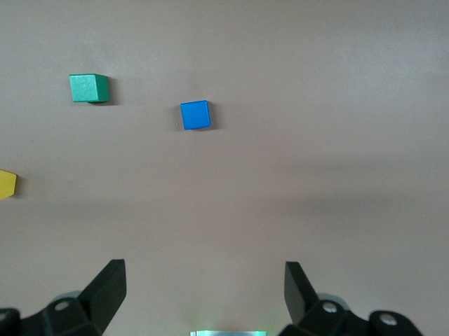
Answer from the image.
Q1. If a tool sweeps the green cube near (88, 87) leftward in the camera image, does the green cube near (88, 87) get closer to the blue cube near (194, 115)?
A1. No.

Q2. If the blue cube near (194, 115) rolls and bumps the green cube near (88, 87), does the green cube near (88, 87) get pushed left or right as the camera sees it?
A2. Left.

